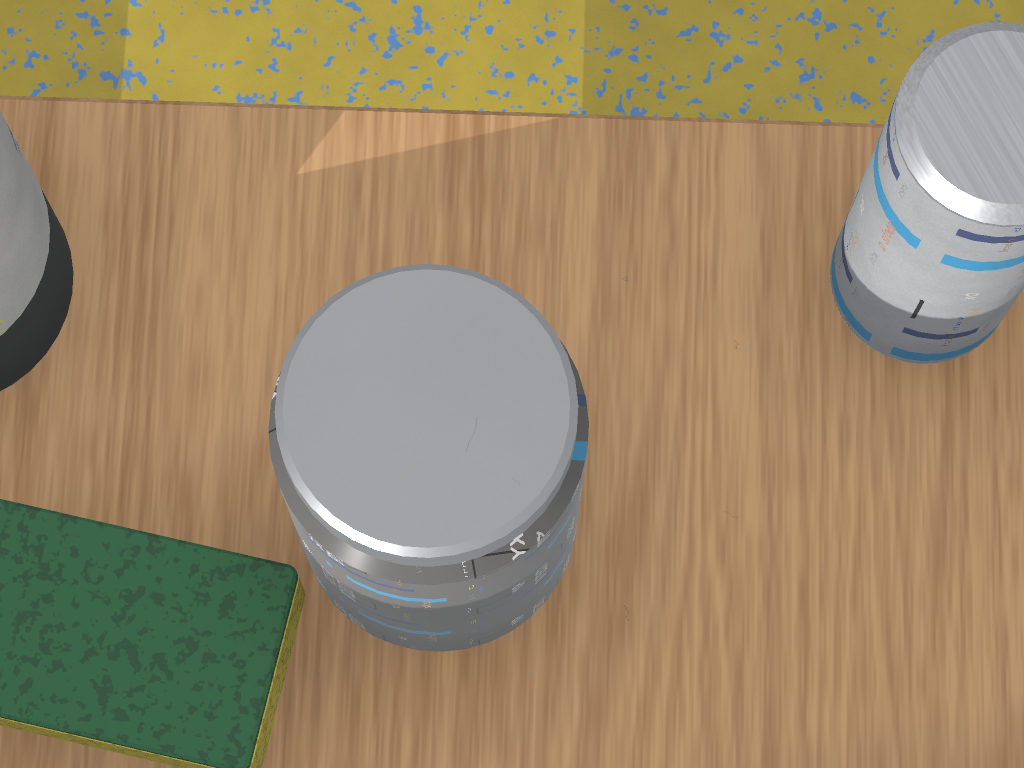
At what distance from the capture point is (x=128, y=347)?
28.77 inches

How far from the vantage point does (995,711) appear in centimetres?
70.4

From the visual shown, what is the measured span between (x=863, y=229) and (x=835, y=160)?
8.0cm

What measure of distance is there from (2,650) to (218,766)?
67 millimetres

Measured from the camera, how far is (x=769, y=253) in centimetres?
73.9

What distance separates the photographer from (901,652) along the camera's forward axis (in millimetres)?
708

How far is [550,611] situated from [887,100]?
80.5 centimetres

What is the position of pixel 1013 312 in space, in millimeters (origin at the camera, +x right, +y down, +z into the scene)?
(147, -21, 734)

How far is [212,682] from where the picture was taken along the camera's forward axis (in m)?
0.672

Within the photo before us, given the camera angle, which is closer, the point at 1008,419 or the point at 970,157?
the point at 970,157

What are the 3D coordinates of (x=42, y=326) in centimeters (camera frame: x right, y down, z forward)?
(-13.4, -1.6, 71.4)

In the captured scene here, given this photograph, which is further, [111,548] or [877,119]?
[877,119]

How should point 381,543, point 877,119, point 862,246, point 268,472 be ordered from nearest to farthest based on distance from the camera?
point 381,543, point 862,246, point 268,472, point 877,119

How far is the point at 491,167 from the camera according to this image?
0.745 meters

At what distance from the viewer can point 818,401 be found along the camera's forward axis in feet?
2.386

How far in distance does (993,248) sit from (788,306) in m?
0.120

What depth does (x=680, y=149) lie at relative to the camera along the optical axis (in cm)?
74.7
